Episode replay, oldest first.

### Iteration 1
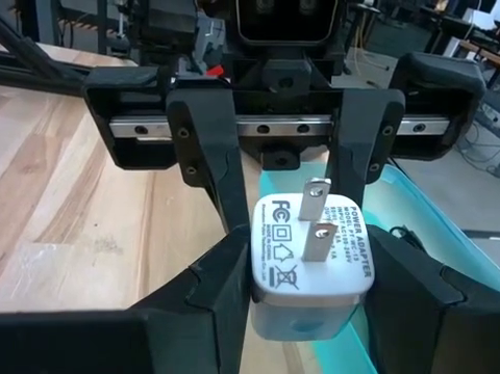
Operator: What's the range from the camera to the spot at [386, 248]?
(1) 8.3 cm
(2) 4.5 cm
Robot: (1) 8.3 cm

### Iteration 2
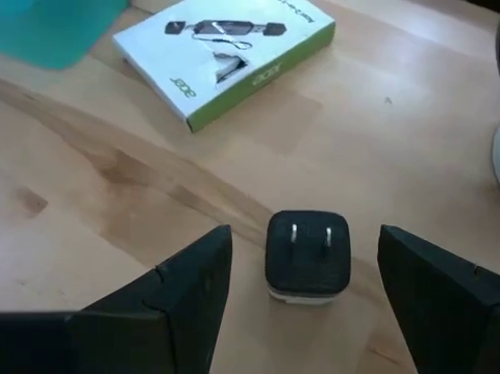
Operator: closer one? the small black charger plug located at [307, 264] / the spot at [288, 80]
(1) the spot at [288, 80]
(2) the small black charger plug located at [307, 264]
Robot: (2) the small black charger plug located at [307, 264]
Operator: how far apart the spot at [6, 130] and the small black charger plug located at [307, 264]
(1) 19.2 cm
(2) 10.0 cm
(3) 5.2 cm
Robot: (1) 19.2 cm
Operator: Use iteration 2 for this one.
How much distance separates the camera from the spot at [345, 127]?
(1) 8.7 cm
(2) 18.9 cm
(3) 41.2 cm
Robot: (2) 18.9 cm

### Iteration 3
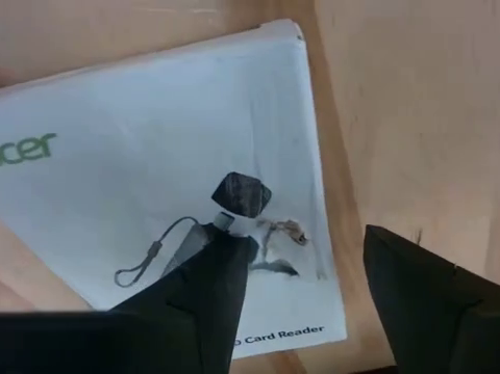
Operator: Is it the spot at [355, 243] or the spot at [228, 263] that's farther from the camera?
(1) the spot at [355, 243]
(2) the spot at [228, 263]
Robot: (1) the spot at [355, 243]

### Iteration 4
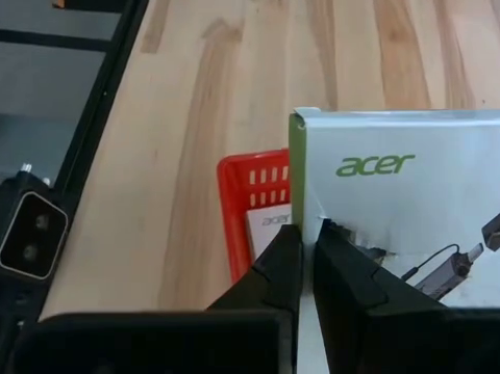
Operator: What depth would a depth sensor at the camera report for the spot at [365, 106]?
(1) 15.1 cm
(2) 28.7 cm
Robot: (2) 28.7 cm
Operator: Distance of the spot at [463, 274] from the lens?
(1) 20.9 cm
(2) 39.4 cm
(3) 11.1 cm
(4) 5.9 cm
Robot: (3) 11.1 cm

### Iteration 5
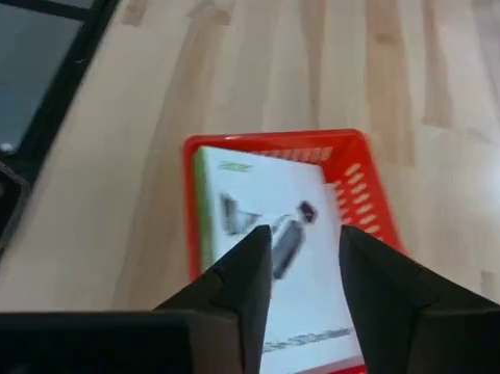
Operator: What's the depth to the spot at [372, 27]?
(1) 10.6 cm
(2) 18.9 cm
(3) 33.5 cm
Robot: (3) 33.5 cm
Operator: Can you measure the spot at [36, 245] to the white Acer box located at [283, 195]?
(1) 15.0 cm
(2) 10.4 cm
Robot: (1) 15.0 cm
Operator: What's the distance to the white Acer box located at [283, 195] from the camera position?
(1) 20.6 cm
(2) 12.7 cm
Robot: (1) 20.6 cm

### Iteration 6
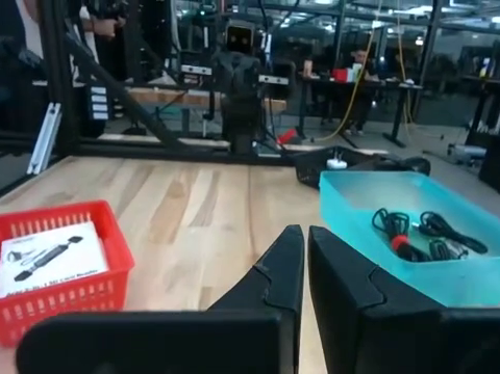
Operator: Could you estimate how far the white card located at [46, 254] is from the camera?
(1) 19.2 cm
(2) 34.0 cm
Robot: (2) 34.0 cm
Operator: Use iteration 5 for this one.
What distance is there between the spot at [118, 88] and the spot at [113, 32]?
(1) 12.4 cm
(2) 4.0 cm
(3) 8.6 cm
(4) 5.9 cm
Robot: (4) 5.9 cm
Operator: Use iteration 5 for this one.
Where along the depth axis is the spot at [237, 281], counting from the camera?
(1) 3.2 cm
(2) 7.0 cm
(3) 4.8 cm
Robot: (2) 7.0 cm
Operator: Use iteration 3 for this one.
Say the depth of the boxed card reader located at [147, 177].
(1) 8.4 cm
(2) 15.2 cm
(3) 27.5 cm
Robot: (1) 8.4 cm
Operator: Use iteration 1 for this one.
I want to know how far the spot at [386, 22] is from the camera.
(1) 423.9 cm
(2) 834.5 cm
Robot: (1) 423.9 cm
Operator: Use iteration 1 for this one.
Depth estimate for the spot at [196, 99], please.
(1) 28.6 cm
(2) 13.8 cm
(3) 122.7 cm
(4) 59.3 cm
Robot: (2) 13.8 cm
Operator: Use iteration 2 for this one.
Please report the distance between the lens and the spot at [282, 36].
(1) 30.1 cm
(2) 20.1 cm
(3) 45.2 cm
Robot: (2) 20.1 cm
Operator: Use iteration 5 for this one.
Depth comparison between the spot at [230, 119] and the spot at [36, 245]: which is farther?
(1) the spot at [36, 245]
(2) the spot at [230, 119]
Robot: (2) the spot at [230, 119]
